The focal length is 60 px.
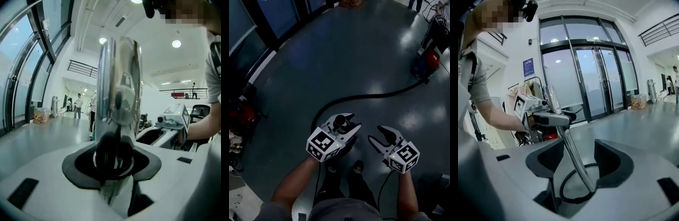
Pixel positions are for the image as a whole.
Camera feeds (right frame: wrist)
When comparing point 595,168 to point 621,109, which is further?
point 621,109

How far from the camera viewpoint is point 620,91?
195.0 cm

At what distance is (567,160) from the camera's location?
0.951 m

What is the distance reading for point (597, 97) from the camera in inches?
78.39

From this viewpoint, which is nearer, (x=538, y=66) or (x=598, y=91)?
(x=538, y=66)

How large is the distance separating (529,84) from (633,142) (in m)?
2.316

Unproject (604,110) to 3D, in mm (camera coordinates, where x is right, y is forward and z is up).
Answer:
(1225, 2080, -12)

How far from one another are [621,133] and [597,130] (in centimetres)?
57.8

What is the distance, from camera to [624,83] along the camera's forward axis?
1825mm

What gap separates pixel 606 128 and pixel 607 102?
38.79 inches

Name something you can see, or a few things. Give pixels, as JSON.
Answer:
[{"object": "tube", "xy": [571, 153]}]

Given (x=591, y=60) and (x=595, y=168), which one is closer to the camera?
(x=595, y=168)

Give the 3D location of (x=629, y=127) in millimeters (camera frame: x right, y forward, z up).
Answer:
(1407, 1154, -409)

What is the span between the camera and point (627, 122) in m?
1.320

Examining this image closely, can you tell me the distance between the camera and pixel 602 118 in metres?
2.052

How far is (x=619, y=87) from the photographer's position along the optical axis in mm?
1923

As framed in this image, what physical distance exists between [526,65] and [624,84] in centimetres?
332.3

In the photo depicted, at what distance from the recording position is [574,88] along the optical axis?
6.307 feet
